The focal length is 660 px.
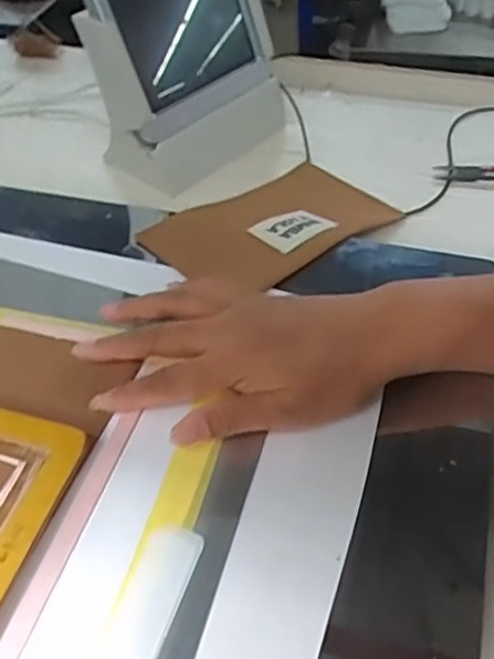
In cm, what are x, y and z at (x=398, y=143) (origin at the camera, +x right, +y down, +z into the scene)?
(13.7, -16.9, 58.7)

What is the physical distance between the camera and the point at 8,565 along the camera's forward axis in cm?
31.0

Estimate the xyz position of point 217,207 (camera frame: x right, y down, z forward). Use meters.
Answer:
(-0.023, -0.093, 0.503)

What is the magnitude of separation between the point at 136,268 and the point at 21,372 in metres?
0.103

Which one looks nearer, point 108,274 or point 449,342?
point 449,342

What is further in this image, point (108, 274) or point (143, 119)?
point (143, 119)

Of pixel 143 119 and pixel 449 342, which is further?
pixel 143 119

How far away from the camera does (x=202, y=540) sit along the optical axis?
1.066 feet

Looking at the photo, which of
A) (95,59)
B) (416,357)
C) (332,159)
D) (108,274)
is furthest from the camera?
(332,159)

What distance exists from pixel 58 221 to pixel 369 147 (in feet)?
0.913

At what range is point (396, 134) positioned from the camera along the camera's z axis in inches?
23.42

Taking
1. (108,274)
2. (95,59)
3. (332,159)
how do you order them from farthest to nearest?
1. (332,159)
2. (95,59)
3. (108,274)

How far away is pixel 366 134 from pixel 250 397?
0.348 m

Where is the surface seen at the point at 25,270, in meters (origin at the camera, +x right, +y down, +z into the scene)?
(-0.154, -0.042, 0.470)

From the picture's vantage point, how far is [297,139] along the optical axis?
0.595 metres

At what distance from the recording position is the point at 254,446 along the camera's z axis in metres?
0.365

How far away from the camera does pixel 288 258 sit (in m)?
0.458

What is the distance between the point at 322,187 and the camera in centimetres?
53.6

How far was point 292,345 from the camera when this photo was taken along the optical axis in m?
0.350

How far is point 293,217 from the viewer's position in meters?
0.489

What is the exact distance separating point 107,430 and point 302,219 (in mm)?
216

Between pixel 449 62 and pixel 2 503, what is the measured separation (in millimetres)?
1551
